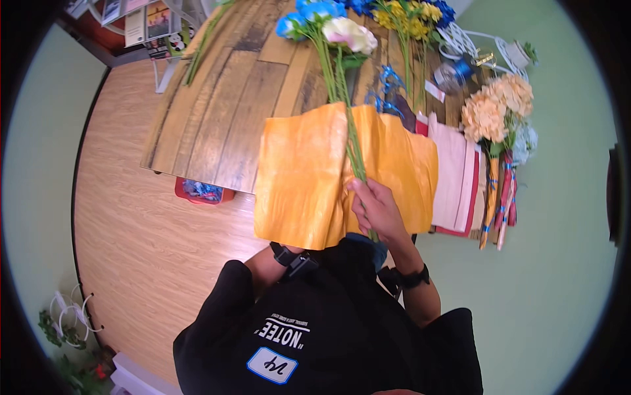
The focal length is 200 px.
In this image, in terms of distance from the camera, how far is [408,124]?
0.432m

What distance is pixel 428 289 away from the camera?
1.052 feet

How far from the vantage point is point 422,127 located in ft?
1.412

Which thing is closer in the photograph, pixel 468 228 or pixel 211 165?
pixel 211 165

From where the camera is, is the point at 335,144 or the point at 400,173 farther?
the point at 400,173

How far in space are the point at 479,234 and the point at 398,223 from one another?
0.404 metres

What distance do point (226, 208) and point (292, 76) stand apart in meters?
0.897

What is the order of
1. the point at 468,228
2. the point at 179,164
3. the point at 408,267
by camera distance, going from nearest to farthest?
the point at 408,267, the point at 179,164, the point at 468,228

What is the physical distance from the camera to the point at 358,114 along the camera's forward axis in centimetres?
36.3

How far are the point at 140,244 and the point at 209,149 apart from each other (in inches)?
49.12

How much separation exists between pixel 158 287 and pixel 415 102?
1.694m

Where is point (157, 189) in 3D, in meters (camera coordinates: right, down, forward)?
(-0.999, -0.038, 1.020)

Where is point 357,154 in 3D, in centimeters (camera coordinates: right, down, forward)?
(7.9, -7.5, 35.8)

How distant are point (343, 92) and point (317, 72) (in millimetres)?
119

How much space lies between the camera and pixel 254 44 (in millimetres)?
406

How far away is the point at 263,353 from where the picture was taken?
161 millimetres

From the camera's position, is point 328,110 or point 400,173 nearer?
point 328,110

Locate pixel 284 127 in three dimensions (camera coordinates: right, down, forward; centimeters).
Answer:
(-6.1, -14.0, 40.2)

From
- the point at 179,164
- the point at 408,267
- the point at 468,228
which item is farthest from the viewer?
the point at 468,228

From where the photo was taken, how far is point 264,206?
39.7 centimetres

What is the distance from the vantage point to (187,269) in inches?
41.42

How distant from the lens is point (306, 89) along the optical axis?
41.9 cm

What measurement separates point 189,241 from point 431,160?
4.185 ft
